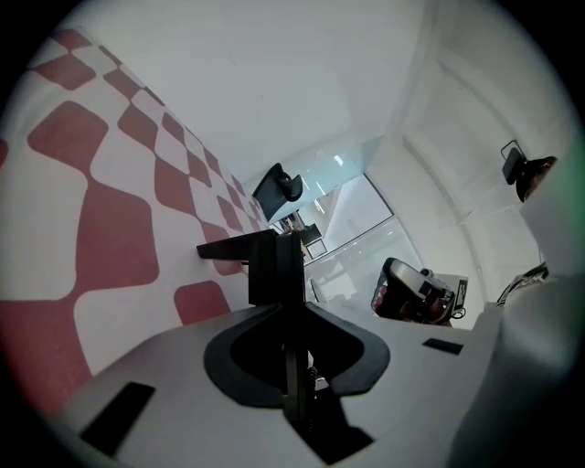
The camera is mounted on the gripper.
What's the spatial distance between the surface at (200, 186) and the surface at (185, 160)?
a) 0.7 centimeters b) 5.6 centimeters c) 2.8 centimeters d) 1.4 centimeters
b)
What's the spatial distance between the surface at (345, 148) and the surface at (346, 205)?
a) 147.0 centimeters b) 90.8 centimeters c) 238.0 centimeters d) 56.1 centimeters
a)
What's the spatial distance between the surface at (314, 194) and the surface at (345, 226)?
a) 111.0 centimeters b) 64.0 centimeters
a)
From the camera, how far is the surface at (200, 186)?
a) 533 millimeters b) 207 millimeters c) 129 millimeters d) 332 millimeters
b)
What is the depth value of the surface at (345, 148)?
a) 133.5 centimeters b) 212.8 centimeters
a)
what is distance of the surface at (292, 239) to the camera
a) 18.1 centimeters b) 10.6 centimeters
b)
